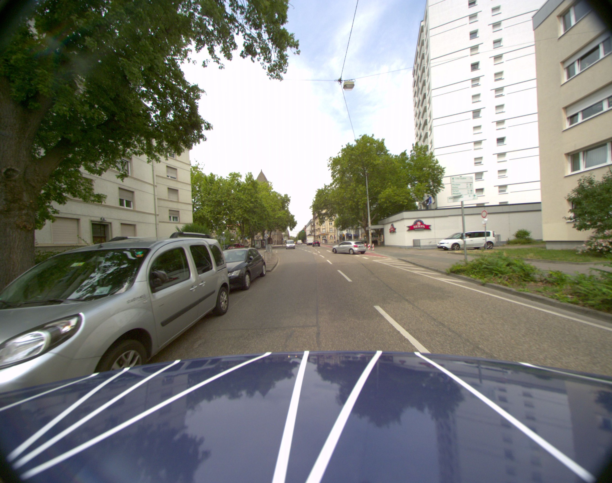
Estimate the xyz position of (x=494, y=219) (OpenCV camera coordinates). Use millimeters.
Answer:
(21009, -2724, 24099)

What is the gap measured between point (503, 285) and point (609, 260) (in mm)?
6819

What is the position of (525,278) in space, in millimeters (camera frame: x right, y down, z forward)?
(6438, 1011, 6346)

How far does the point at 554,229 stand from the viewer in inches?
539

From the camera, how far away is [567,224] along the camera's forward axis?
42.7 ft

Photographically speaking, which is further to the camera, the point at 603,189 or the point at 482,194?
the point at 482,194

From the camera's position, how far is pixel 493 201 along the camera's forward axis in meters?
37.4

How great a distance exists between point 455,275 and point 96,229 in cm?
2318

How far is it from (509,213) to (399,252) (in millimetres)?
12886

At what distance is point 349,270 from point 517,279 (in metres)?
7.10

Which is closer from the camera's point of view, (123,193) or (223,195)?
(123,193)

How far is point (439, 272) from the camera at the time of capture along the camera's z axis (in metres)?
10.2

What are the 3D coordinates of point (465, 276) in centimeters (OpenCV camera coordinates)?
(603, 125, 821)

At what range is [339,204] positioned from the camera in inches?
1534

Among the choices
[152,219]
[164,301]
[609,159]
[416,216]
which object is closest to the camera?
[164,301]

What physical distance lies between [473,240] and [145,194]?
31.2 m

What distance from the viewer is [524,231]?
23765mm

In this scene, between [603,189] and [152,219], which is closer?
[603,189]

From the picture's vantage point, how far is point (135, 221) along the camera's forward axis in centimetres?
1940

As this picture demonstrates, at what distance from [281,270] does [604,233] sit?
15.0 meters

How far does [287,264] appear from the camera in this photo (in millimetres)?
16007

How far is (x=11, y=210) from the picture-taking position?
5.04 metres

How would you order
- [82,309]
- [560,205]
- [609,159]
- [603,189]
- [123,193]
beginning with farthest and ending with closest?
[123,193]
[560,205]
[609,159]
[603,189]
[82,309]
